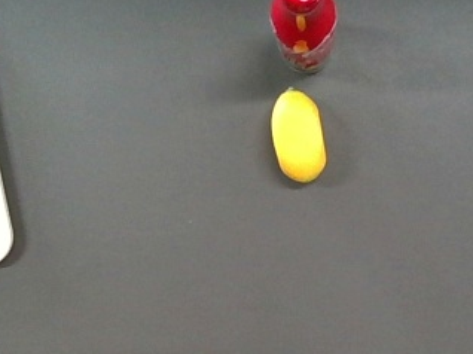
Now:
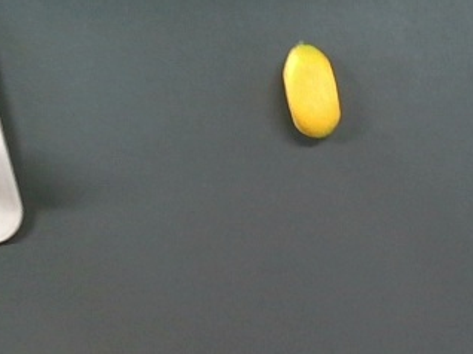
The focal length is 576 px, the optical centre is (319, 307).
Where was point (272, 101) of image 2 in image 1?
[259, 144]
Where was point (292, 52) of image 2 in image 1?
[280, 97]
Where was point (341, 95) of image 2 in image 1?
[327, 141]
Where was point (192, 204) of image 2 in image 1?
[177, 239]
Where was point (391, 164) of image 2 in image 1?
[377, 210]
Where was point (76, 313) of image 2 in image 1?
[60, 338]
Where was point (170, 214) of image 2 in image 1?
[155, 248]
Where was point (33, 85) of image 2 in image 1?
[29, 117]
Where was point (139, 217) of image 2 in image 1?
[124, 250]
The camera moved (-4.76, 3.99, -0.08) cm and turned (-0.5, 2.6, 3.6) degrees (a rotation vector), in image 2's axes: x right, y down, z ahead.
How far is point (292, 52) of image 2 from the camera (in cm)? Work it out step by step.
Same point in image 1: (280, 97)
Lens distortion: small
Without the rotation = (280, 97) rotated by (0.5, -2.6, -3.6) degrees = (240, 94)
Parallax in x = 240 - 292 = -52 px
Pixels from centre = 240 - 319 = -79 px
Depth = (focal length × move right - pixels from centre × move ahead) / parallax = (576 × (-4.76) - (-79) × (-0.08)) / (-52) = (-2741.76 - 6.32) / (-52) = -2748.08 / (-52) = 52.8 cm
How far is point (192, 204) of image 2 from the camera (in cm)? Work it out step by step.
Same point in image 1: (177, 239)
Lens distortion: small
Without the rotation = (177, 239) rotated by (0.5, -2.6, -3.6) degrees = (145, 243)
Parallax in x = 145 - 192 = -47 px
Pixels from centre = 145 - 319 = -174 px
Depth = (focal length × move right - pixels from centre × move ahead) / parallax = (576 × (-4.76) - (-174) × (-0.08)) / (-47) = (-2741.76 - 13.92) / (-47) = -2755.68 / (-47) = 58.6 cm
